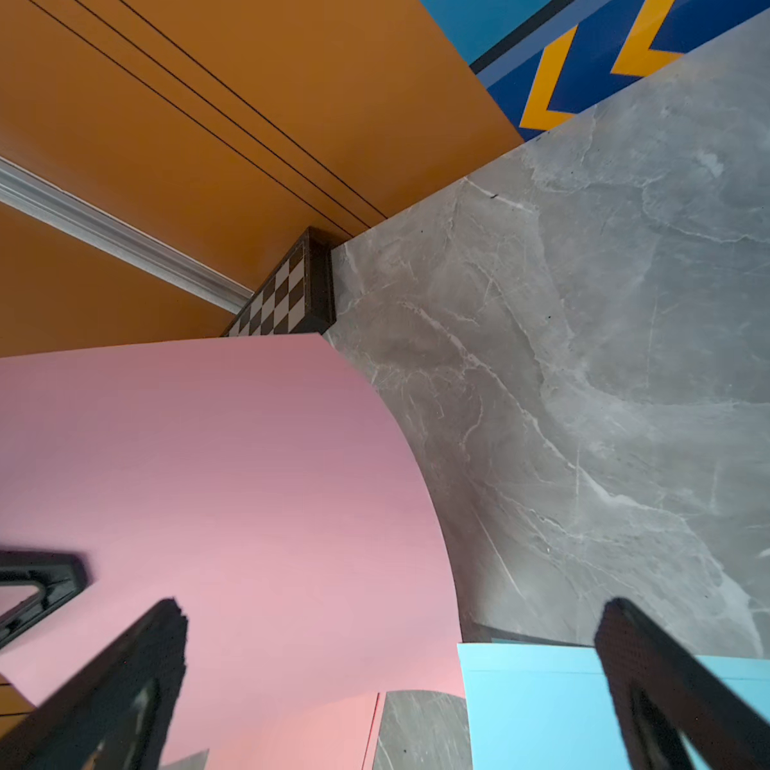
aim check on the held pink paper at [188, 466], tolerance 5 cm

No.

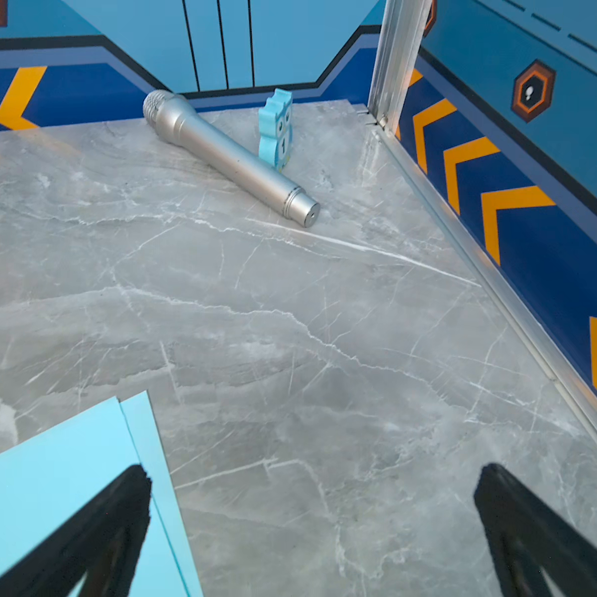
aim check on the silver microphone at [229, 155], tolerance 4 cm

No.

